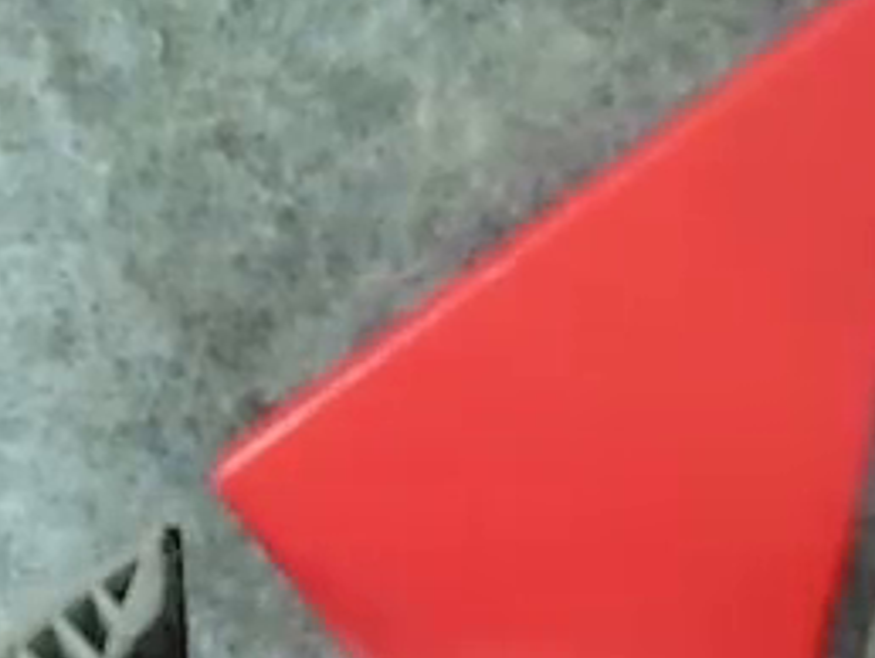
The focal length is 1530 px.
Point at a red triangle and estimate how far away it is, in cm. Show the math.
Location: (568, 503)
Opposite edges: (304, 393), (851, 511)
Size in pixels = sqrt((851 - 304)^2 + (511 - 393)^2) = 560 px
Real size ≈ 4.2 cm
Depth = focal length * real size / size in pixels = 1530 * 4.2 / 560 = 11.5 cm
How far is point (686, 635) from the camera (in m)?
0.117
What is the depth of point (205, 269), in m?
0.122
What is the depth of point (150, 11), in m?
0.118
